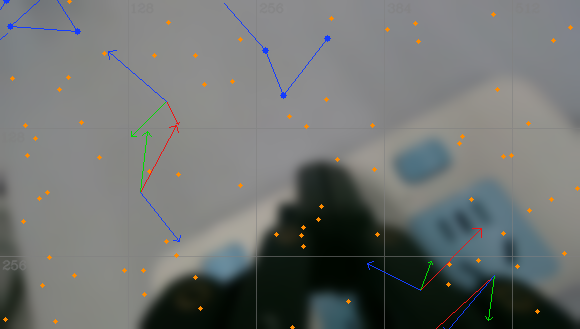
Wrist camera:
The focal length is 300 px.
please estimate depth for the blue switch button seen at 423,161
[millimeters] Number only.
108
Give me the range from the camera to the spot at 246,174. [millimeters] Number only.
153
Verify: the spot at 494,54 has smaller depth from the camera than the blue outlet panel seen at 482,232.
no
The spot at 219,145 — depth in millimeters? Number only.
161
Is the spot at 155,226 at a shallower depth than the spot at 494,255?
no
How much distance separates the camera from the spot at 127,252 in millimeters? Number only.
156
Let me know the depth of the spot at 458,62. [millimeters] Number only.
144
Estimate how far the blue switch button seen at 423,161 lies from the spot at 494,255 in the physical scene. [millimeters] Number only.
38
